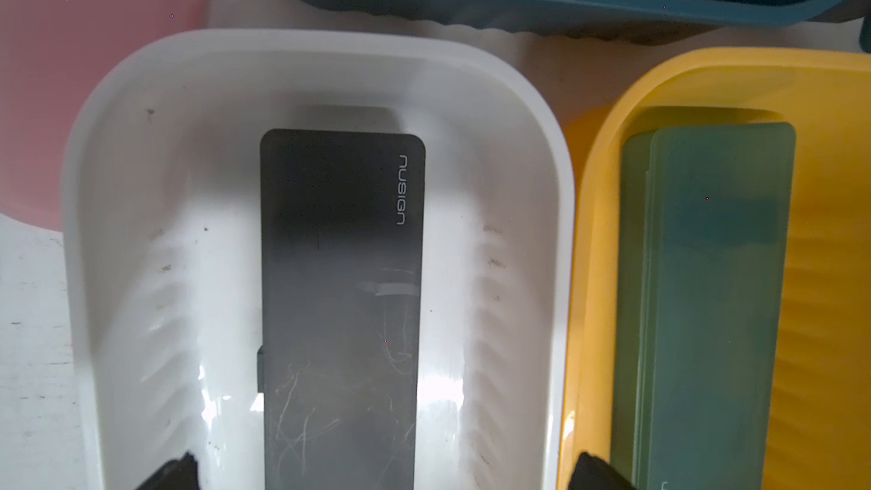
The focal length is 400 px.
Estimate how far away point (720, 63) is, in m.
0.139
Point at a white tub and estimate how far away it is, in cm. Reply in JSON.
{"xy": [162, 159], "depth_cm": 16.4}
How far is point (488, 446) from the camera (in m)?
0.197
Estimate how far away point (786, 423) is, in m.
0.212
